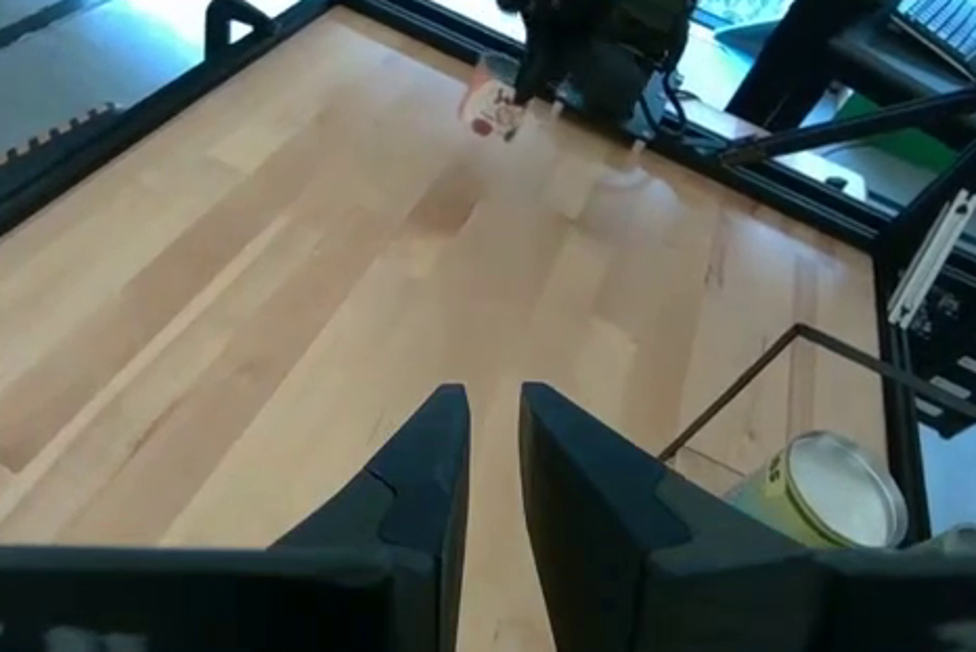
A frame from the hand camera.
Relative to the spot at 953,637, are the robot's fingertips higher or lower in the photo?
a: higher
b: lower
a
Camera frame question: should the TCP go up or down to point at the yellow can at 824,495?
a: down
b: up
a
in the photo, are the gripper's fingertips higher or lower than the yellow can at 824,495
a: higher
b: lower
a
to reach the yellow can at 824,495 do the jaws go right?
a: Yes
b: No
a
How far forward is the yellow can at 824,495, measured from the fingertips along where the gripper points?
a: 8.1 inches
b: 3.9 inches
a
